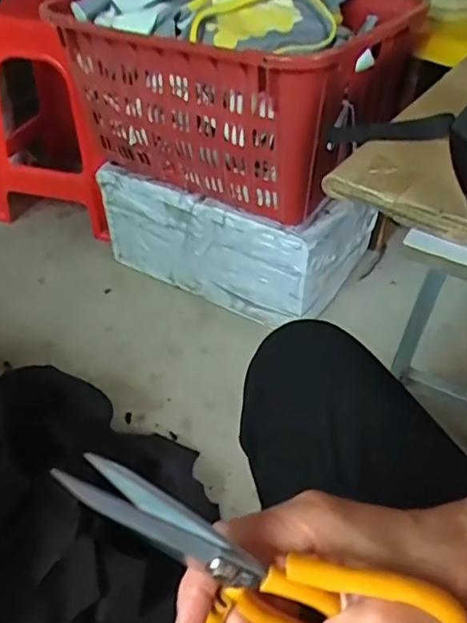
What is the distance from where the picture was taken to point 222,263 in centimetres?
113.4

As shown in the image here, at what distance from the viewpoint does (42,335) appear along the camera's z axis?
1.15 metres

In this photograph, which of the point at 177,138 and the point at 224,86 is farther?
the point at 177,138

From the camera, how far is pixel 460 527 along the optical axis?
0.27m

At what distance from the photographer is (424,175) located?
23.17 inches

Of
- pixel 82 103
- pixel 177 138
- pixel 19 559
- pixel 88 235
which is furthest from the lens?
pixel 88 235

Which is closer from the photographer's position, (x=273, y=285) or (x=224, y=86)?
(x=224, y=86)

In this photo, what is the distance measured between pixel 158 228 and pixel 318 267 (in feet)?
1.06

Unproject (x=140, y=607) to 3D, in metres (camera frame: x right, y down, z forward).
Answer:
(-0.098, 0.312, 0.622)

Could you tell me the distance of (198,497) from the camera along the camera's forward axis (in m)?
0.85

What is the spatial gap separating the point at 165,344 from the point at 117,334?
100 mm

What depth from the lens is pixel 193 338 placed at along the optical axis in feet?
3.66

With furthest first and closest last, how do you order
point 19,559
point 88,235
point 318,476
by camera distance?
1. point 88,235
2. point 19,559
3. point 318,476

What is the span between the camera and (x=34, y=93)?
4.746ft

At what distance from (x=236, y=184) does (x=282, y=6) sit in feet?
0.90

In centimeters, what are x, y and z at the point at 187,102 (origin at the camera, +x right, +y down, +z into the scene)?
(-7.2, -32.6, 92.6)

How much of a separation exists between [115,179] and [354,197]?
63.6 cm

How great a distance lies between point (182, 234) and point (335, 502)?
90.8 centimetres

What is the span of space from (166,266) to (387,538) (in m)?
1.00

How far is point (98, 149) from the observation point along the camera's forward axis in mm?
1156

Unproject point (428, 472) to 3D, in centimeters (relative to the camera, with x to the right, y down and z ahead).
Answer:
(15.2, 12.6, 46.1)

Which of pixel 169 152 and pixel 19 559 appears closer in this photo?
pixel 19 559

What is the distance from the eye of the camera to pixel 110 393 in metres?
1.09
